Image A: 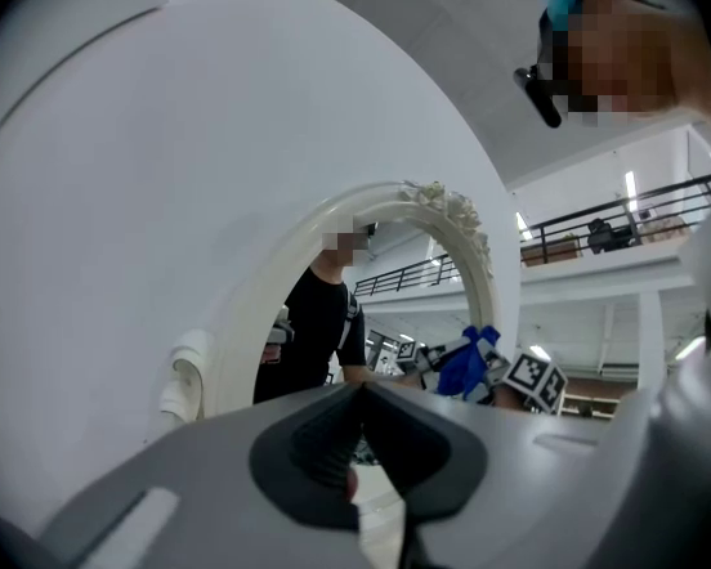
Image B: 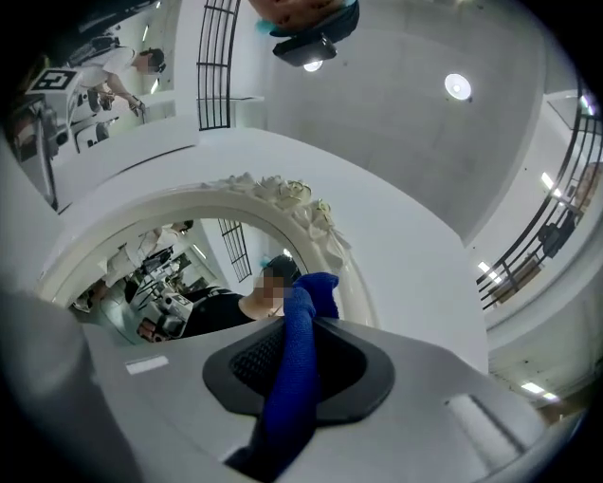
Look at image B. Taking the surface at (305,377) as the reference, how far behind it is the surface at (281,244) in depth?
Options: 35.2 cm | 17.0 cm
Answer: 17.0 cm
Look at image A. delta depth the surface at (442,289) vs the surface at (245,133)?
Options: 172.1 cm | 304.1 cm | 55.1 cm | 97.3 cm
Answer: 304.1 cm
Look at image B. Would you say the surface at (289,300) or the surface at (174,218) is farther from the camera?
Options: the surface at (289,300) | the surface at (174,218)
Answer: the surface at (174,218)
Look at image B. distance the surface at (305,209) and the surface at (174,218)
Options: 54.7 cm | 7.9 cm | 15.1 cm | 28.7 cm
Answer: 28.7 cm
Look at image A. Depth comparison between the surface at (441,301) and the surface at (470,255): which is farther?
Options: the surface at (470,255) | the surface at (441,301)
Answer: the surface at (441,301)
